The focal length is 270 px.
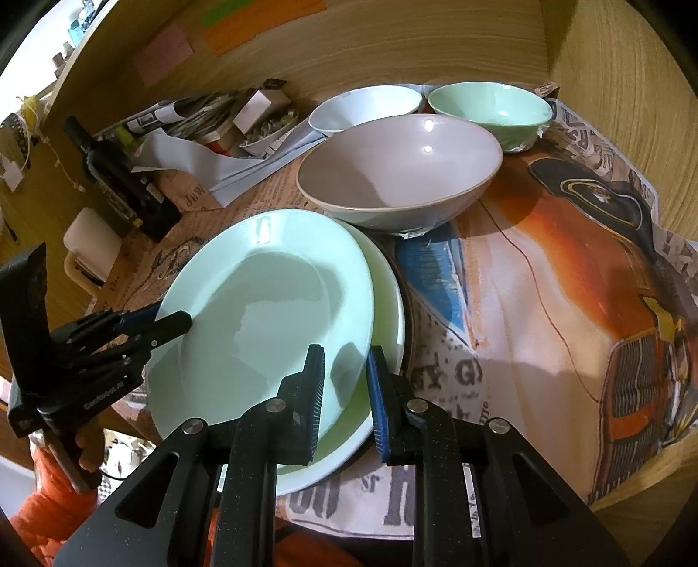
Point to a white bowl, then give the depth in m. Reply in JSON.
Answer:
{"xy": [366, 109], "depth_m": 0.311}

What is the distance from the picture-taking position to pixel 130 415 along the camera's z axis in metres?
0.191

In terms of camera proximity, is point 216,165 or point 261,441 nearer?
point 261,441

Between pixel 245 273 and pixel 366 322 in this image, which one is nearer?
pixel 366 322

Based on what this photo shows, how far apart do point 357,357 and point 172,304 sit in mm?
152

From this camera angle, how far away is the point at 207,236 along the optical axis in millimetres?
298

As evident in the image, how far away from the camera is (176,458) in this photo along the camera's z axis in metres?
0.052

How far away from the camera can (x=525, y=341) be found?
0.393 ft

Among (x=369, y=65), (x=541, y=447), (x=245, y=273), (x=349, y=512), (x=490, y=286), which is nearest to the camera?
(x=541, y=447)

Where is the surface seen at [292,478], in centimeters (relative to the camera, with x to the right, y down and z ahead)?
(-2.2, 8.7, 9.9)

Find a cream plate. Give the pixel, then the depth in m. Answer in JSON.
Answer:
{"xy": [388, 300], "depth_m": 0.132}

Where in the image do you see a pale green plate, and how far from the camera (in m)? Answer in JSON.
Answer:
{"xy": [271, 297], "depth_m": 0.163}

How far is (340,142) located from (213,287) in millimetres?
166

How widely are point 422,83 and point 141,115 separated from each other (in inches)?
16.95

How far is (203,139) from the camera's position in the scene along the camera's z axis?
0.327 metres

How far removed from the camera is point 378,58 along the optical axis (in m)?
0.280

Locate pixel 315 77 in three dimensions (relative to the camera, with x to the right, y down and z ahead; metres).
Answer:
(-0.039, -0.327, 0.322)

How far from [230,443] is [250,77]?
48.8 centimetres

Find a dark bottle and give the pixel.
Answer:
(117,174)

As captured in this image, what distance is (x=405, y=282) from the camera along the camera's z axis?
167mm

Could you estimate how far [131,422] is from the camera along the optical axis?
18.5 centimetres

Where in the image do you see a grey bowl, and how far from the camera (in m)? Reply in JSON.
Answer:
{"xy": [402, 174], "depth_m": 0.221}

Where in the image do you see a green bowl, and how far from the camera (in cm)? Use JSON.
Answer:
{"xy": [488, 109], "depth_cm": 24.4}
